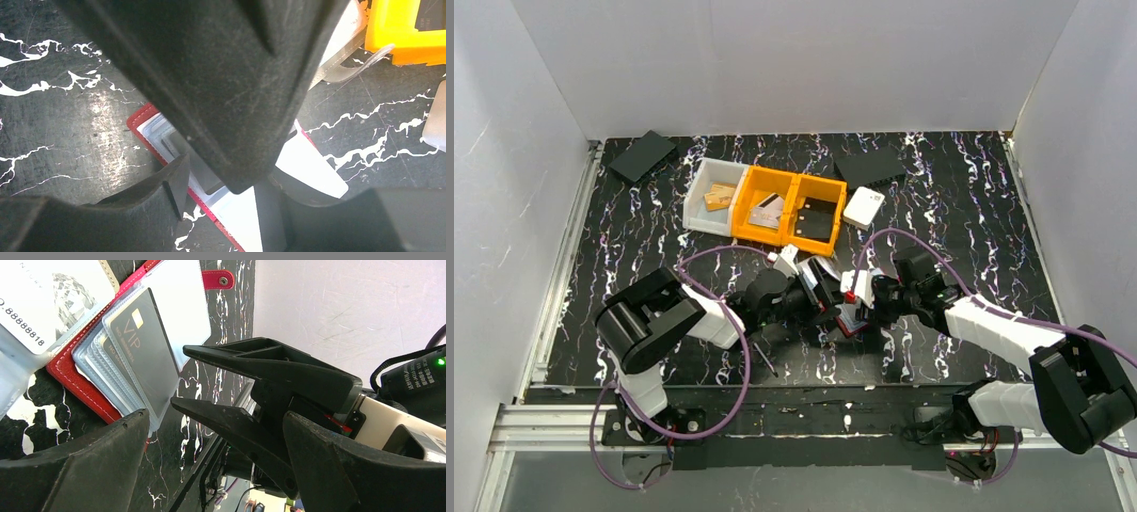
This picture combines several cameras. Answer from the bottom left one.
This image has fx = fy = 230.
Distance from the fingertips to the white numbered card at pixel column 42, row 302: 4.2 inches.
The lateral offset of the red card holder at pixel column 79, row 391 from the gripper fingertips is 2.9 inches left.
